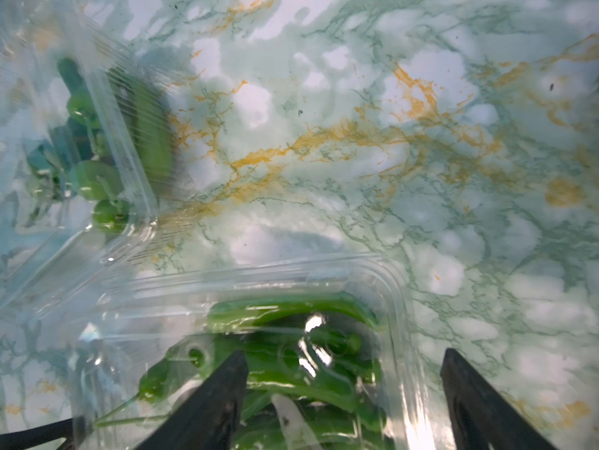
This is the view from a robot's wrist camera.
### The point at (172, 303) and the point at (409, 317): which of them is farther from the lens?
The point at (172, 303)

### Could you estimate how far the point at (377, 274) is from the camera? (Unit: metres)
0.146 meters

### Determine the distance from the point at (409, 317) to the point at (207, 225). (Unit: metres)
0.151 meters

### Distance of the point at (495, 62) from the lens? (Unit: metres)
0.119 meters

